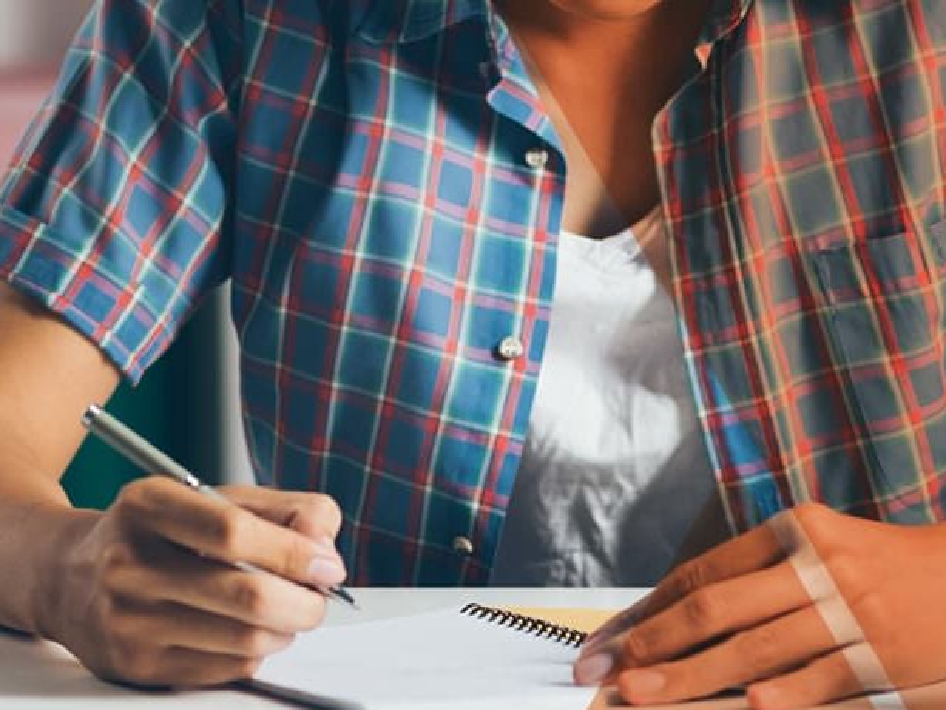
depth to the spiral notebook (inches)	41
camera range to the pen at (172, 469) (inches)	41
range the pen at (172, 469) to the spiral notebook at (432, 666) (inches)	5
